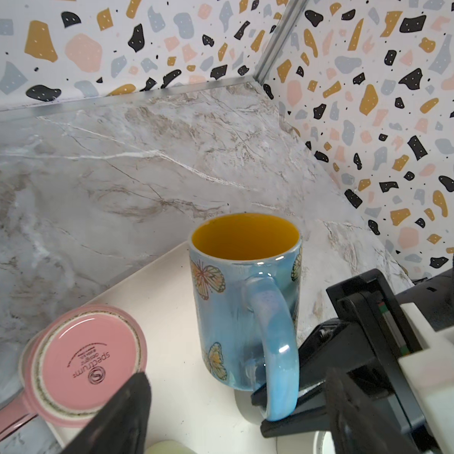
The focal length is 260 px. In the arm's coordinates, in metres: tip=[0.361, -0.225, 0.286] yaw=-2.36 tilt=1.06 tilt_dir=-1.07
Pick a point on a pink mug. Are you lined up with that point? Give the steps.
Pink mug: at (85, 355)
Spot straight below the gripper: (137, 399)
Error right in the picture ≈ -0.060 m
Error up in the picture ≈ 0.028 m
Picture right, in the arm's axes = (cos(yaw), sin(yaw)) = (cos(-2.36), sin(-2.36)) = (-0.710, -0.704)
Picture up, in the arm's axes = (-sin(yaw), cos(yaw)) = (0.704, -0.710)
Move = error right * picture right + error up * picture up = -0.060 * (-0.710, -0.704) + 0.028 * (0.704, -0.710) = (0.062, 0.022) m
Goal = tip + move = (0.361, -0.225) + (0.062, 0.022) = (0.423, -0.203) m
Length of the move = sqrt(0.062^2 + 0.022^2) = 0.066 m
Lined up (within 0.02 m)? 0.066 >= 0.02, so no
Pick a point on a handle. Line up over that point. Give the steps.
Handle: at (263, 296)
Spot straight below the gripper: (137, 399)
Error right in the picture ≈ 0.027 m
Error up in the picture ≈ 0.044 m
Picture right, in the arm's axes = (cos(yaw), sin(yaw)) = (cos(-2.36), sin(-2.36)) = (-0.710, -0.704)
Picture up, in the arm's axes = (-sin(yaw), cos(yaw)) = (0.704, -0.710)
Move = error right * picture right + error up * picture up = 0.027 * (-0.710, -0.704) + 0.044 * (0.704, -0.710) = (0.012, -0.050) m
Goal = tip + move = (0.361, -0.225) + (0.012, -0.050) = (0.373, -0.275) m
Length of the move = sqrt(0.012^2 + (-0.050)^2) = 0.051 m
Lined up to begin with (within 0.02 m)? 0.051 >= 0.02, so no
